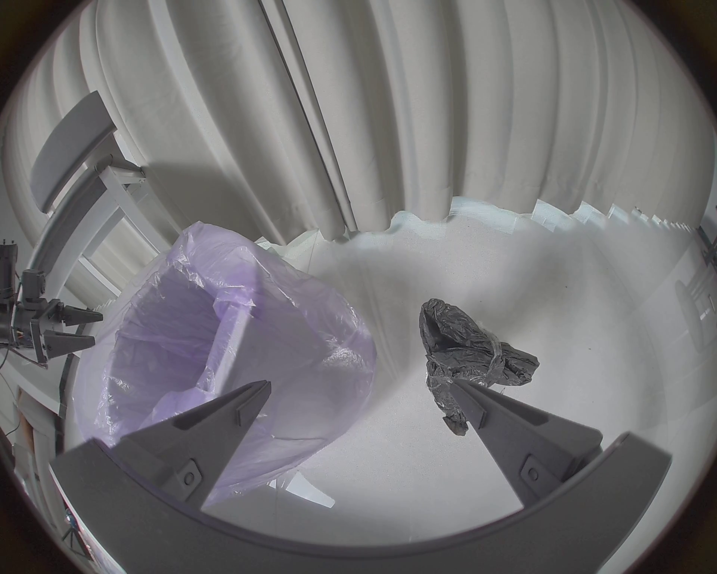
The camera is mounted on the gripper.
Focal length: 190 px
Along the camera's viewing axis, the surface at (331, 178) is 36.5 centimeters out.
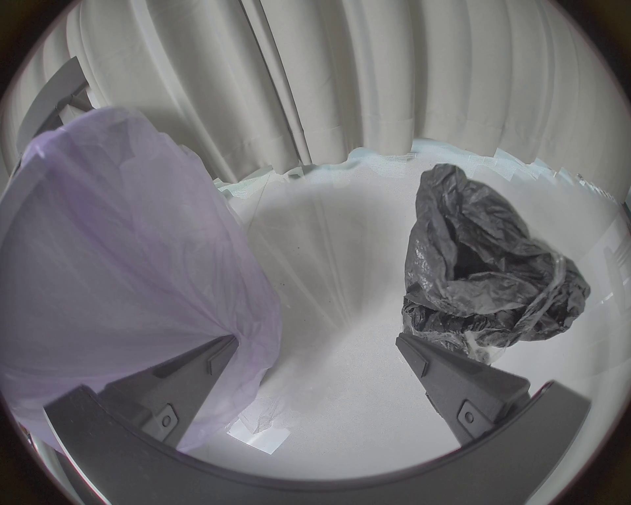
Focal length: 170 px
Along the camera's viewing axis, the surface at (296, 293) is 22.7 centimeters out.
